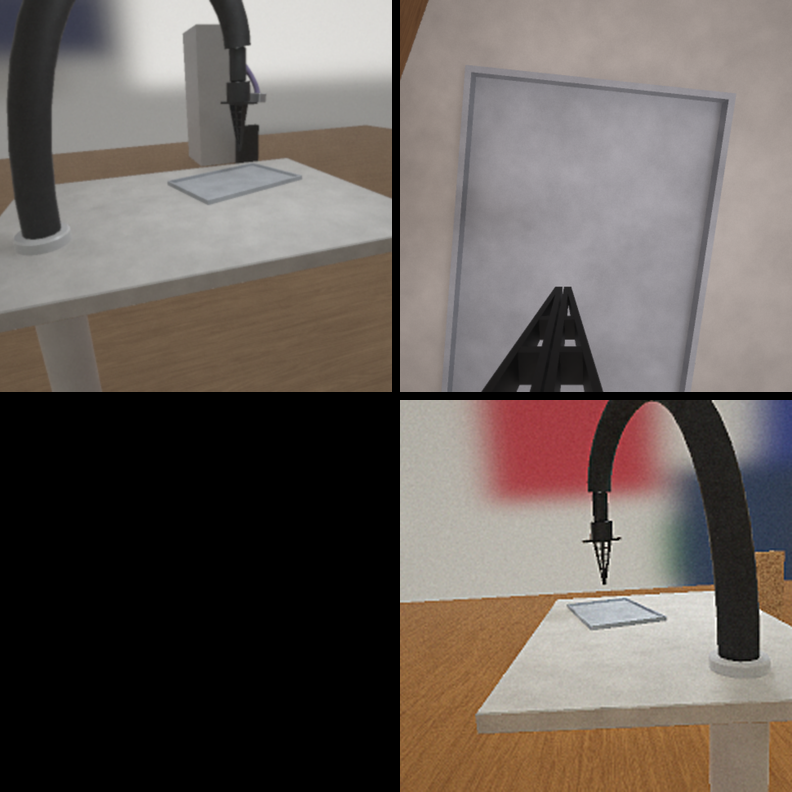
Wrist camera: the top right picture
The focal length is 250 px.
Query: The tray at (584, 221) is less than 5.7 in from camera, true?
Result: No.
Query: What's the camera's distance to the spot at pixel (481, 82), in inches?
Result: Approximately 6.9 in.
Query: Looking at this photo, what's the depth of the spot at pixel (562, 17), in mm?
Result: The depth is 179 mm.
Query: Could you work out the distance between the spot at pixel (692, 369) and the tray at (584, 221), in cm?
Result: Just about 13.6 cm.
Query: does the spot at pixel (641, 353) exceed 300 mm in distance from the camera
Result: No.
